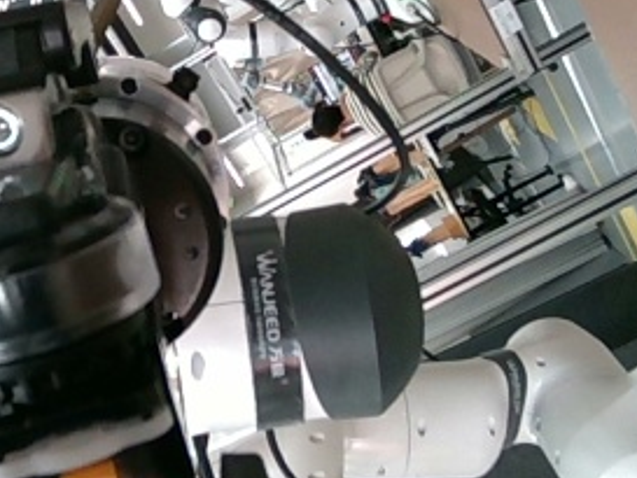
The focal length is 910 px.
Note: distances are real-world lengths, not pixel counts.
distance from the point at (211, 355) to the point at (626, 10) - 103cm.
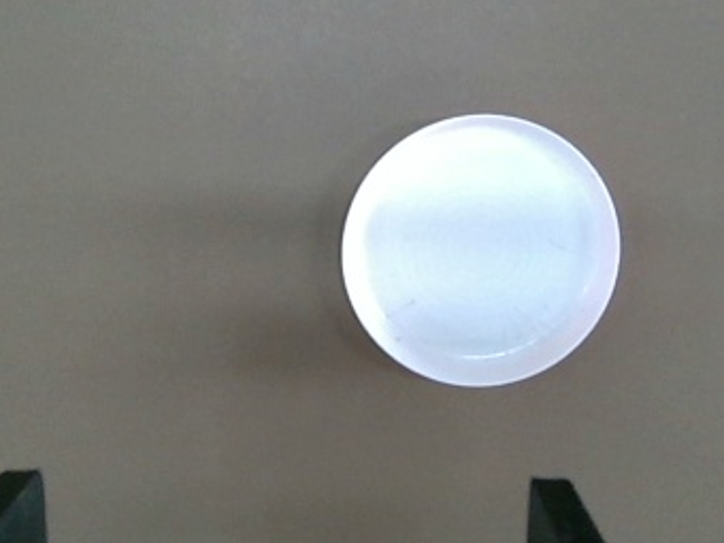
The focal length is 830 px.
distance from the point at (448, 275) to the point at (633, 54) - 19cm.
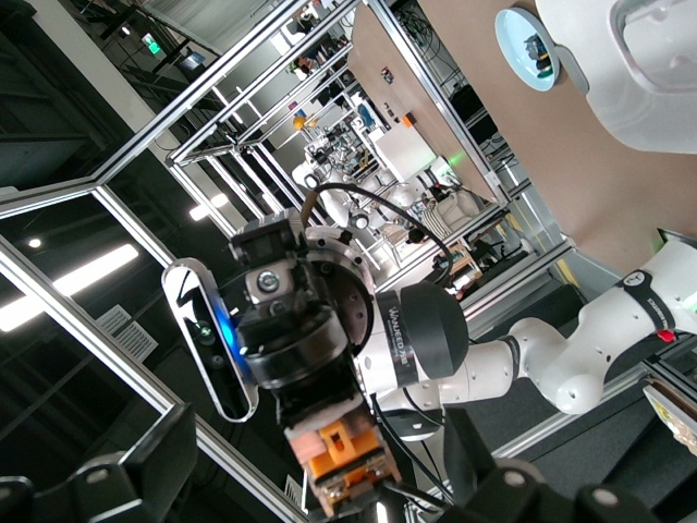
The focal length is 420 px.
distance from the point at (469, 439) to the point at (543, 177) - 135cm.
